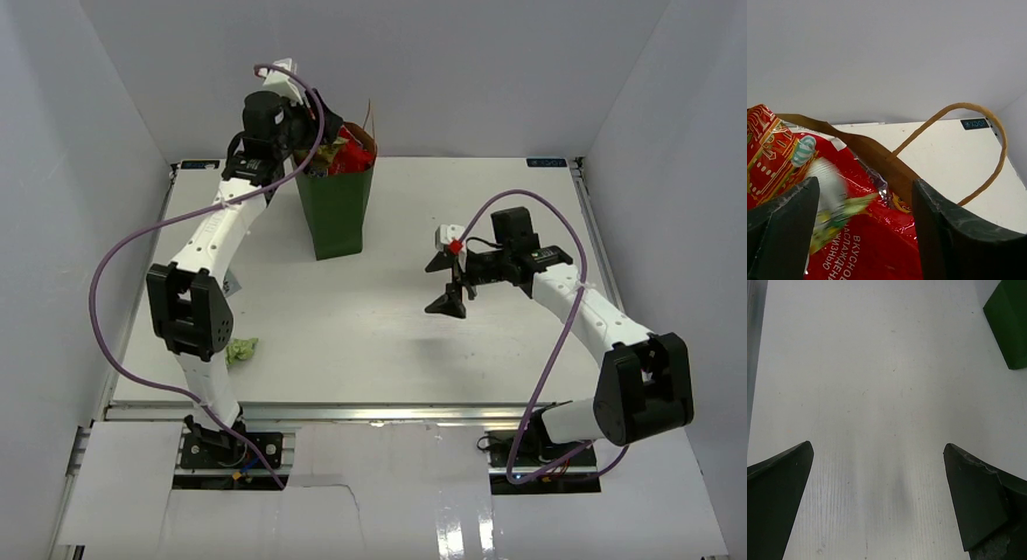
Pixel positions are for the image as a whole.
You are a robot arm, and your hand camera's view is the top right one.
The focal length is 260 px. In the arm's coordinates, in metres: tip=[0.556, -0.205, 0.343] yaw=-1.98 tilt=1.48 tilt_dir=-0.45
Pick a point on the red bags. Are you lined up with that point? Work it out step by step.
Red bags: pixel (865, 257)
Where the gripper would land if lowered vertically: (829, 223)
Error right in the image ≈ 0.039 m
Error up in the image ≈ -0.019 m
Image right, in the arm's axes = (cos(yaw), sin(yaw)) = (cos(-1.98), sin(-1.98)) = (-0.398, -0.917)
Image up, in the arm's axes = (-sin(yaw), cos(yaw)) = (0.917, -0.398)
Move = error right · image right + error up · image up = 0.039 · (-0.398, -0.917) + (-0.019) · (0.917, -0.398) = (-0.033, -0.028) m
Goal = tip + move = (0.556, -0.205) + (-0.033, -0.028) = (0.523, -0.233) m
Distance to move = √((-0.033)² + (-0.028)²) = 0.043 m
Lined up (within 0.02 m)? 0.043 ≥ 0.02, so no
